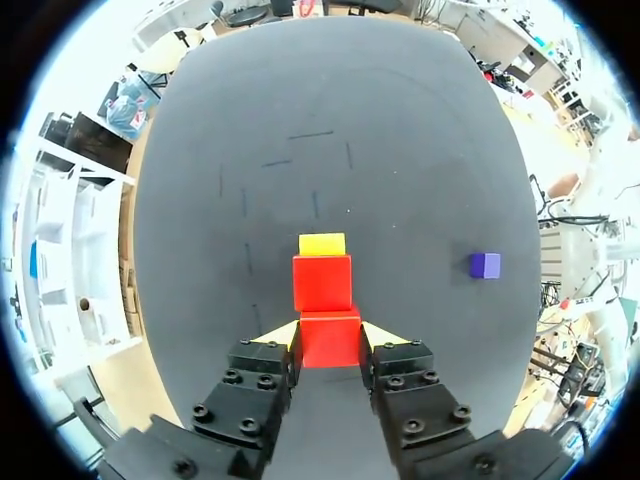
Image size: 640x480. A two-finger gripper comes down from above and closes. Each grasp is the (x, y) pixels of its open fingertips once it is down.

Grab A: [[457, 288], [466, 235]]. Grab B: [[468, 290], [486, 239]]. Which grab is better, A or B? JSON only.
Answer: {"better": "B", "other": "misses"}

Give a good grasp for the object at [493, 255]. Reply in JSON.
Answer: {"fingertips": [[478, 284], [480, 246]]}

